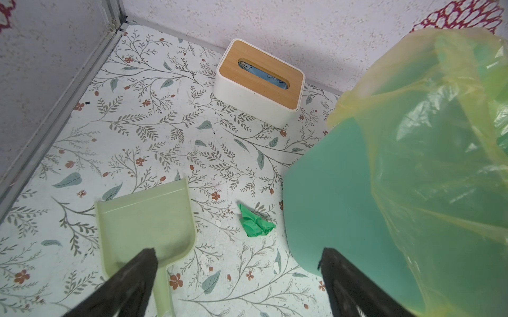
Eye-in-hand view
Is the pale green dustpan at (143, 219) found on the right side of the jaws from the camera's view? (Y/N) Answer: N.
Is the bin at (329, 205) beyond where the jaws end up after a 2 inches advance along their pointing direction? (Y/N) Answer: Y.
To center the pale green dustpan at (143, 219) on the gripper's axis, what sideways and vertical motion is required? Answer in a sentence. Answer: Shift 5.6 inches to the left and 4.4 inches down.
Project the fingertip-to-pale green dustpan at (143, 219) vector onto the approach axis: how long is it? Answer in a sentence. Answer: It's 5.6 inches.
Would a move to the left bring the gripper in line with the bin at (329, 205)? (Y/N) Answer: N.
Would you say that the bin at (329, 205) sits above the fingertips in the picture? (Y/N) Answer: Y.
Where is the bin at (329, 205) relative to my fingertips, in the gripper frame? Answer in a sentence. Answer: Measured from the fingertips in the end effector's frame, the bin at (329, 205) lies 4.3 inches to the right, 2.1 inches down and 3.9 inches forward.
